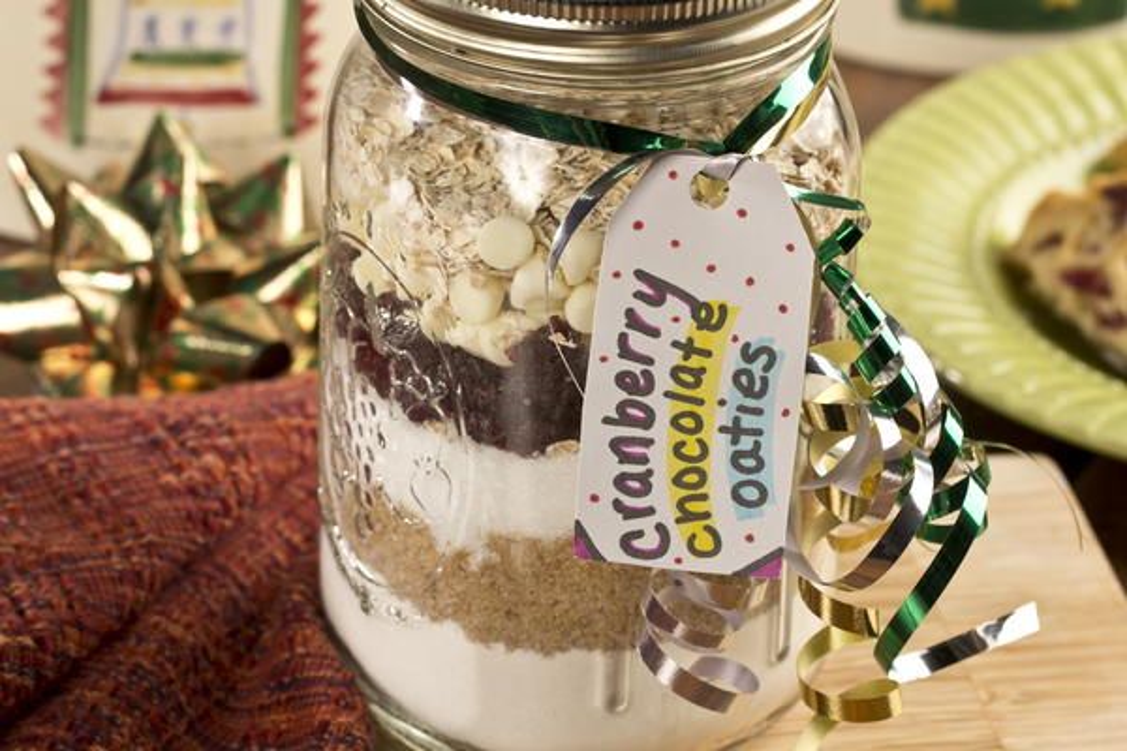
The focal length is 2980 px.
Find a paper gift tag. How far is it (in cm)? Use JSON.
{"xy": [695, 376], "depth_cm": 51.4}
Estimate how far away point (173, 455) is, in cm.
63.6
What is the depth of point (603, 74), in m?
0.502
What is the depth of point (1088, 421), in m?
0.689
